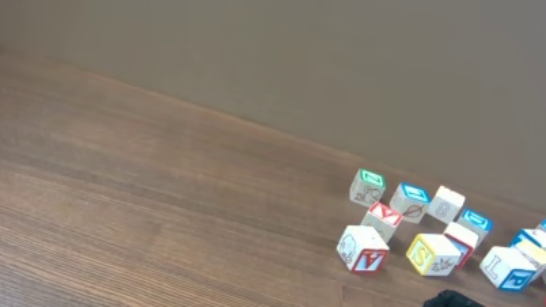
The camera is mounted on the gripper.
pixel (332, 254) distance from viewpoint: 16.3 in
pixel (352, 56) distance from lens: 22.8 in
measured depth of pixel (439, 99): 23.5 in
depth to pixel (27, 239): 12.2 in
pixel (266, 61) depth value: 23.2 in
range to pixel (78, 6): 22.5 in
